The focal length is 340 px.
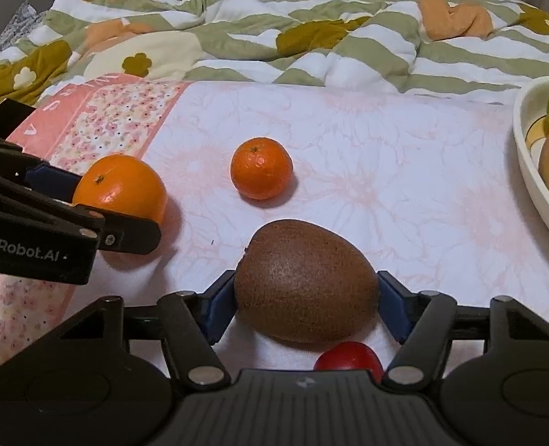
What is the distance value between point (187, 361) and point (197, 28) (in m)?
0.815

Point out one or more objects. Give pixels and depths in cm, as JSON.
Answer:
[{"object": "white bowl", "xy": [541, 199], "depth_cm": 14.3}, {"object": "little orange", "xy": [261, 168], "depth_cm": 18.5}, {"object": "brown kiwi", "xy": [305, 281], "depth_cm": 12.4}, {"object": "small red fruit", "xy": [348, 357], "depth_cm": 12.6}]

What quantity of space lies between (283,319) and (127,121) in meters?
0.225

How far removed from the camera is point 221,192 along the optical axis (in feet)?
0.689

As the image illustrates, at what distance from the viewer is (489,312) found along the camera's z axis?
3.04 inches

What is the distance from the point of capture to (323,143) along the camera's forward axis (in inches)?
8.68

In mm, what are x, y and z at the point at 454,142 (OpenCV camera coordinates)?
(124, -55, 207)

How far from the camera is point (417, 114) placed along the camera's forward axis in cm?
22.5

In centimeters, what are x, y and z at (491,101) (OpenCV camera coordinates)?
(33.2, -18.3, 42.2)

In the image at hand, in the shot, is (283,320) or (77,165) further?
(77,165)

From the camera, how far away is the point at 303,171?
21.0cm

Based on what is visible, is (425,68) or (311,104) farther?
(425,68)

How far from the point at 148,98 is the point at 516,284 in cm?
31.1

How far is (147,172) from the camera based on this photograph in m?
0.177

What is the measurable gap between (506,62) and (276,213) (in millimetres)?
670

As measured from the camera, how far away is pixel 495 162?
19.4cm

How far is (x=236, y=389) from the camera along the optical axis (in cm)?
5.7

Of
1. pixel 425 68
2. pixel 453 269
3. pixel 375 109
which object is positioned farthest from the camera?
pixel 425 68
